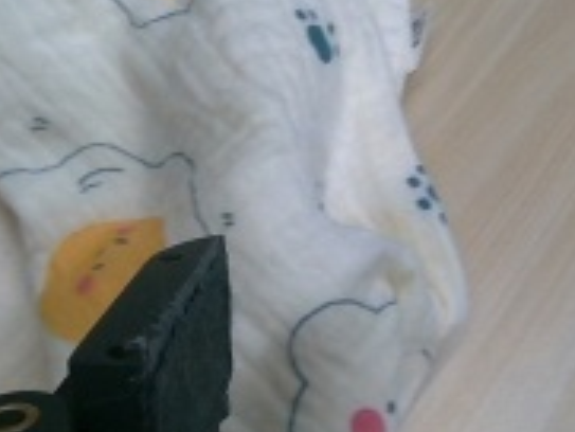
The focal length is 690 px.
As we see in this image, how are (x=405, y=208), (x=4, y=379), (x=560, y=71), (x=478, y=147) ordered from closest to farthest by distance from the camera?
(x=4, y=379) < (x=405, y=208) < (x=478, y=147) < (x=560, y=71)

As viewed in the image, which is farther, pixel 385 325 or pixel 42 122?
pixel 42 122

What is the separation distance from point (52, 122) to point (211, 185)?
0.174 feet

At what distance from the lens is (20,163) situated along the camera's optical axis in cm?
18.1

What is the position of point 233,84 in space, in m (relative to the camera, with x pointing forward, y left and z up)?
(0.160, 0.012, 0.030)

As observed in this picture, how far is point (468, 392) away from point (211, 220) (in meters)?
0.092

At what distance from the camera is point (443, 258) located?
0.179 m

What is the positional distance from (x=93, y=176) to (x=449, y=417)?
11.4 cm

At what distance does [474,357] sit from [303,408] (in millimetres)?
76

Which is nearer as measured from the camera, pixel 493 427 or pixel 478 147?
pixel 493 427

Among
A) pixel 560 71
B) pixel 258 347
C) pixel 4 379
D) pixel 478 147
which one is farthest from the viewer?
pixel 560 71

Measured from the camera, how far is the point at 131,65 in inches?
6.92

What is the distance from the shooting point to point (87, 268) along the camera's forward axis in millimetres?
160

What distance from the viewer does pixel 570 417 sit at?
194 mm

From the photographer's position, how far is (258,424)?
141 mm

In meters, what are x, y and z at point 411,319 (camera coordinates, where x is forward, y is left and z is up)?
(0.159, -0.029, -0.024)

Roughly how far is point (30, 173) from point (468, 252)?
0.126 metres

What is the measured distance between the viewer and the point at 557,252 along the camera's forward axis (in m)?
0.219

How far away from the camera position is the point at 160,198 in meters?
0.168

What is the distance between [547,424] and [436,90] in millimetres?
115

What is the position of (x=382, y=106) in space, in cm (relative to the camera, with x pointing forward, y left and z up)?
(19.2, -2.7, 3.1)

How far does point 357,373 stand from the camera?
138 mm
